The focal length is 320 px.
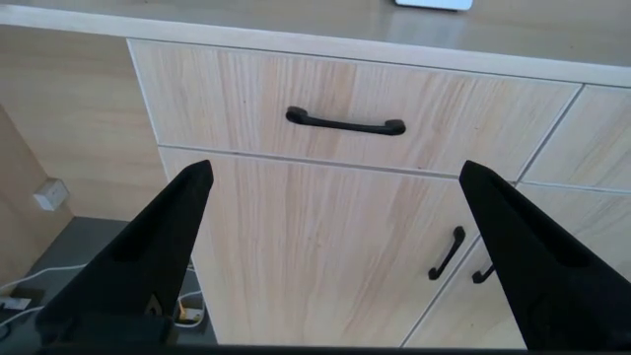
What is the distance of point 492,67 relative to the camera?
31.2 centimetres

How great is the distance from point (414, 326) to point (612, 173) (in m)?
0.46

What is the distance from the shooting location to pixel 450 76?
0.32 m

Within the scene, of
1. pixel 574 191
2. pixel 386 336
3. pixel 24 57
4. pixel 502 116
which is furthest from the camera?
pixel 24 57

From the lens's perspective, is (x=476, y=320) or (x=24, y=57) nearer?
(x=476, y=320)

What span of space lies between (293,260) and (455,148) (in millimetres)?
312

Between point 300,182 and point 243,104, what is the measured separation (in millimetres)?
126

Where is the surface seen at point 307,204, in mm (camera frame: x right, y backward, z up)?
(-11, -454, -30)

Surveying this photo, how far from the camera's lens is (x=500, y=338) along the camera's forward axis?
0.70 m

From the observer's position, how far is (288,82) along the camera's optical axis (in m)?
0.33

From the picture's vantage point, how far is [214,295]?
655 millimetres

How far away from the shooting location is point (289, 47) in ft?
1.02

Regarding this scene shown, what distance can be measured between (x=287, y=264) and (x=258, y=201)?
0.515ft

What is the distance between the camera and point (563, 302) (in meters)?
0.08

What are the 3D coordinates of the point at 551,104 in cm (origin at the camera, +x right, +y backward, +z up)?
(23.8, -33.3, 8.0)

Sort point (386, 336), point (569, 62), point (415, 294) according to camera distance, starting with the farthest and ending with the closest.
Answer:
point (386, 336) → point (415, 294) → point (569, 62)

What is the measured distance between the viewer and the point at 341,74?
0.33 m

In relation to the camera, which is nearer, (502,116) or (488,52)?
(488,52)

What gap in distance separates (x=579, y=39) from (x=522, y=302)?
386 millimetres

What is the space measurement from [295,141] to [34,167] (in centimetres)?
115.7

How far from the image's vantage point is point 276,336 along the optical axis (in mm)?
771

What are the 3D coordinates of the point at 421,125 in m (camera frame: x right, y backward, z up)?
(0.116, -0.359, 0.063)

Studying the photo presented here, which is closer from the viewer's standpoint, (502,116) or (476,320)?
(502,116)
